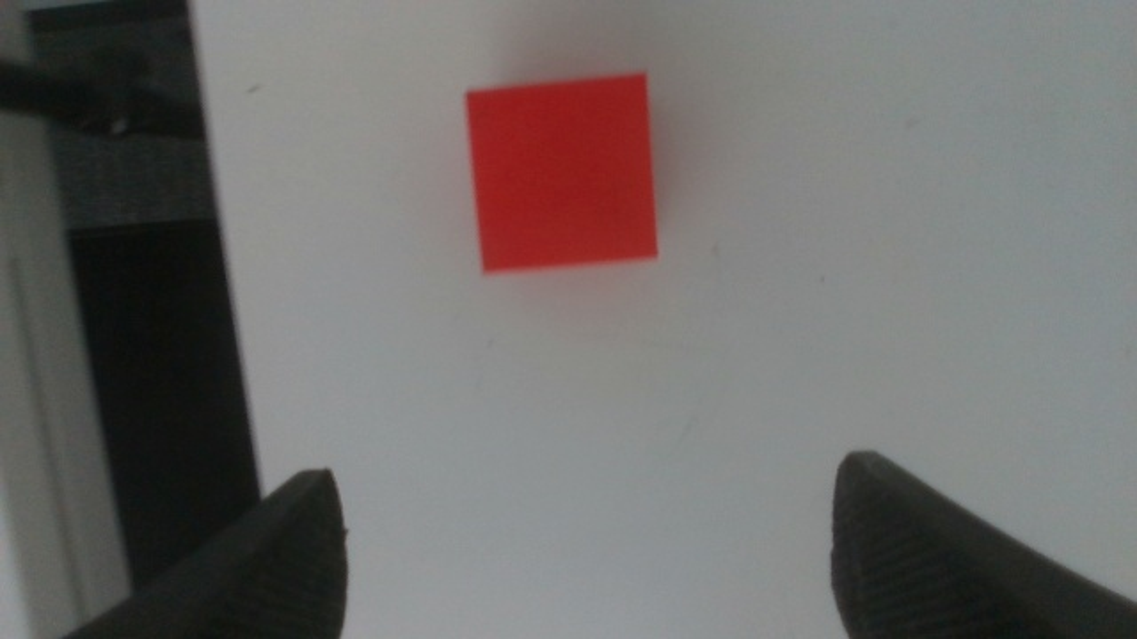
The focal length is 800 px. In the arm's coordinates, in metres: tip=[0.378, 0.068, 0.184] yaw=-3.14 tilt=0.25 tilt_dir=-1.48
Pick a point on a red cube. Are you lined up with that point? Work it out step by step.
Red cube: pixel (558, 134)
Going straight down, the gripper lands at: (593, 356)
Error right in the image ≈ -0.007 m
Error up in the image ≈ 0.069 m
Image right, in the arm's axes = (cos(yaw), sin(yaw)) = (cos(-3.14), sin(-3.14)) = (-1.000, -0.002)
Image up, in the arm's axes = (-sin(yaw), cos(yaw)) = (0.002, -1.000)
Move = error right * image right + error up * image up = -0.007 * (-1.000, -0.002) + 0.069 * (0.002, -1.000) = (0.007, -0.069) m
Target = tip + move = (0.378, 0.068) + (0.007, -0.069) = (0.385, -0.001) m
Distance to move = sqrt(0.007^2 + (-0.069)^2) = 0.069 m
Lined up (within 0.02 m)? 0.069 >= 0.02, so no
